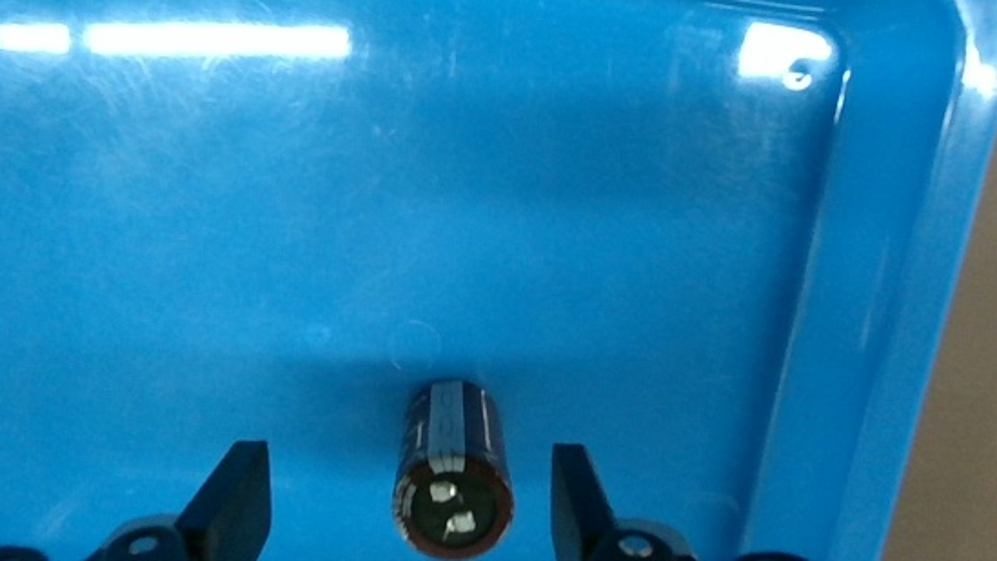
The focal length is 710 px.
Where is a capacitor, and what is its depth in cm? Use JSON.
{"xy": [453, 503], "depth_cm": 17.1}
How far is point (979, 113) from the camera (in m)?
0.172
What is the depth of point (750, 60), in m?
0.199
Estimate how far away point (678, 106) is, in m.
0.201
